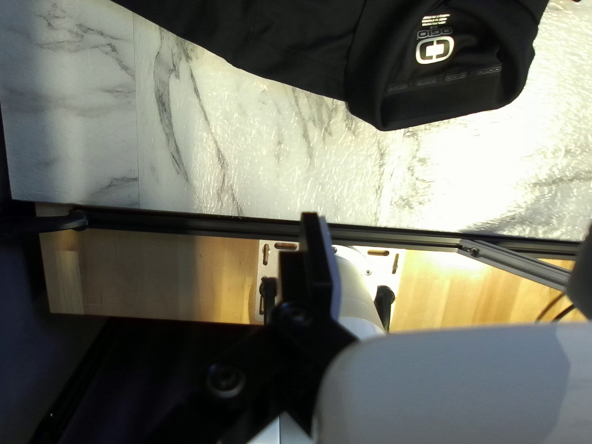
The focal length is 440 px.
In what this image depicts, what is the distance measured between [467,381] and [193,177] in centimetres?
49.0

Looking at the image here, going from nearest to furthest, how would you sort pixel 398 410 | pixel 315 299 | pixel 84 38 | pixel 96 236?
pixel 398 410 → pixel 315 299 → pixel 84 38 → pixel 96 236

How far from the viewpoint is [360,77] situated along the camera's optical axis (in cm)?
48.1

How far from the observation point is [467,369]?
0.233 feet

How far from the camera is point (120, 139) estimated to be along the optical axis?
0.508 metres

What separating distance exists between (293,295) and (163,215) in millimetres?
459

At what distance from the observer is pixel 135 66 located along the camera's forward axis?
482 mm

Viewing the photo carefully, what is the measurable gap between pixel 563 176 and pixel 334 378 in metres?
0.572

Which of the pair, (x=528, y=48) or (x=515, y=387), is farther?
(x=528, y=48)

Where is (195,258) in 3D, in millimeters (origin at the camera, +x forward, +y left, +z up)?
(574, 131, -48)

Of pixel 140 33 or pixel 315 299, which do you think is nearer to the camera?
pixel 315 299

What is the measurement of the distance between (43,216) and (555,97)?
0.616 metres

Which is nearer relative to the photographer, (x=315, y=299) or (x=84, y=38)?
(x=315, y=299)

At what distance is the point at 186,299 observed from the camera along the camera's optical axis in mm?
595

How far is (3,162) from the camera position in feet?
1.678

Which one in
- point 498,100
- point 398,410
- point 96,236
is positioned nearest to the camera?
point 398,410

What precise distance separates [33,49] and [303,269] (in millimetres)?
495

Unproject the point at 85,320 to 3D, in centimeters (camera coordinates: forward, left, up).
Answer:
(79.9, 39.3, -18.3)

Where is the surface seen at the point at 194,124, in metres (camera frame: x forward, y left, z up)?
(0.507, 0.117, 0.112)

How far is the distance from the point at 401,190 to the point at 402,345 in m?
0.488

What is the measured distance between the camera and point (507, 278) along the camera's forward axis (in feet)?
1.954

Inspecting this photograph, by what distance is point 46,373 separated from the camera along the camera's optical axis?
670mm

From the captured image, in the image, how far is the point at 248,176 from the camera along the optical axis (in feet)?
1.745
